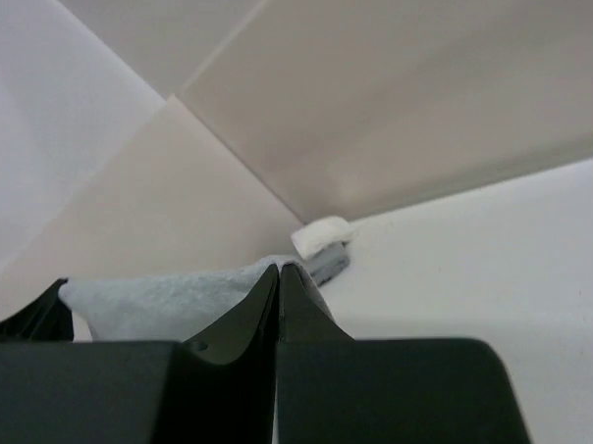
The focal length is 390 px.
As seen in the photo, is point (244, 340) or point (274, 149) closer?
point (244, 340)

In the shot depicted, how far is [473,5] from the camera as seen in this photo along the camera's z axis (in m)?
0.565

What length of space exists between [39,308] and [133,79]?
73.1 cm

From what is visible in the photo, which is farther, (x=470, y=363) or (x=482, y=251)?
(x=482, y=251)

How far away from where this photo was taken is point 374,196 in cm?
99.4

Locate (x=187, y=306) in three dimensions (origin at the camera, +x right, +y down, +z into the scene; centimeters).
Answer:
(-6.1, 4.7, 21.4)

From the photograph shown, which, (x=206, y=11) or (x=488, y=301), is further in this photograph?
(x=206, y=11)

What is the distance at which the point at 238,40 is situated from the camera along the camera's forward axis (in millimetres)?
798

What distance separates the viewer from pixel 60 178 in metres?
0.836

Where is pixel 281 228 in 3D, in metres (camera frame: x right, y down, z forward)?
(-0.046, 0.021, 1.181)

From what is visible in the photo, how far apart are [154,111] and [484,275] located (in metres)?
0.881

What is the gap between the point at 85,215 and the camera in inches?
32.27

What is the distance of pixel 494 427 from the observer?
2.9 centimetres

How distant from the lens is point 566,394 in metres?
0.451

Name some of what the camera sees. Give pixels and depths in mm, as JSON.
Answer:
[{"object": "grey fabric", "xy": [165, 298], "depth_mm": 231}]

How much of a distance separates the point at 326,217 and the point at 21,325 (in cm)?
82.9

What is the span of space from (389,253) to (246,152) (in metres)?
0.489

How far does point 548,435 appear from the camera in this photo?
0.439 meters
